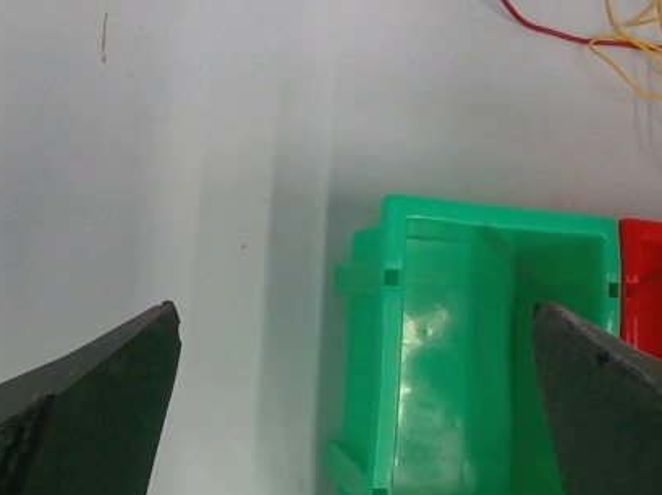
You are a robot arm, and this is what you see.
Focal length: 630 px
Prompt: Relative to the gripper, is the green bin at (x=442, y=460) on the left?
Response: no

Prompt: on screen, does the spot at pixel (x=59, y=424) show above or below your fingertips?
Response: below

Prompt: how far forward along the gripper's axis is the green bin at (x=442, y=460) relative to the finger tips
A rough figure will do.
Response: 44 millimeters

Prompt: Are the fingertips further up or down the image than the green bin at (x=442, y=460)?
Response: up

